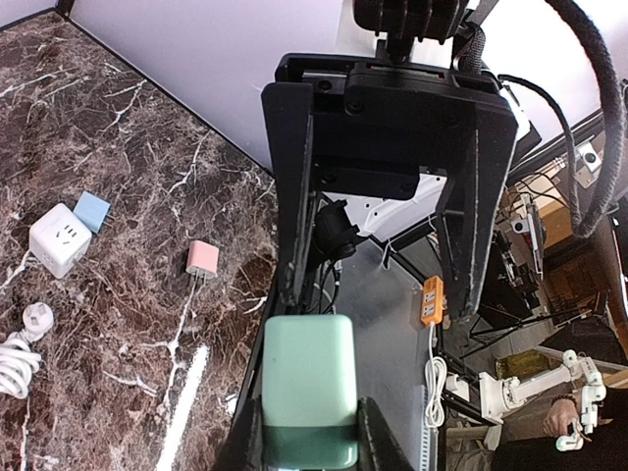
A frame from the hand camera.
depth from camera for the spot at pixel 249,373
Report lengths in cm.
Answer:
45.3 cm
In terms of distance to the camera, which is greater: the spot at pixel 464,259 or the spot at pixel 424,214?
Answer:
The spot at pixel 424,214
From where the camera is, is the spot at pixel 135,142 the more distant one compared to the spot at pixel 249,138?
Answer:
Nope
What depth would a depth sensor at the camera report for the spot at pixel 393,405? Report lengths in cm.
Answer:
61.9 cm
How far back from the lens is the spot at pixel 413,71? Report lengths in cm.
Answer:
12.7 cm
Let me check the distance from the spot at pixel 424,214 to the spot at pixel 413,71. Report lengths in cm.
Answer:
70.0 cm
